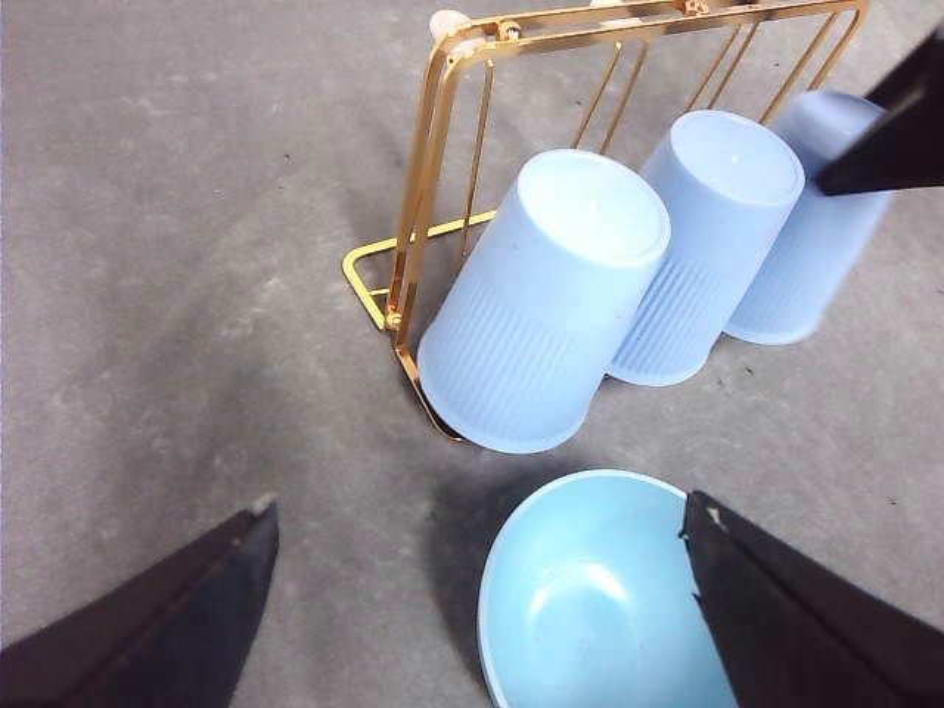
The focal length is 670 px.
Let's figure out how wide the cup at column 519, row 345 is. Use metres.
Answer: 0.068 meters
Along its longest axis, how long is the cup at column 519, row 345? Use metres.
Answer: 0.128 meters
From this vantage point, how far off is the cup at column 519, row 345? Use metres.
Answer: 0.251 meters
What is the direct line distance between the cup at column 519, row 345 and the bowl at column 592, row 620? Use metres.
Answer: 0.133 meters
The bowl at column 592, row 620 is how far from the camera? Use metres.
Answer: 0.296 meters
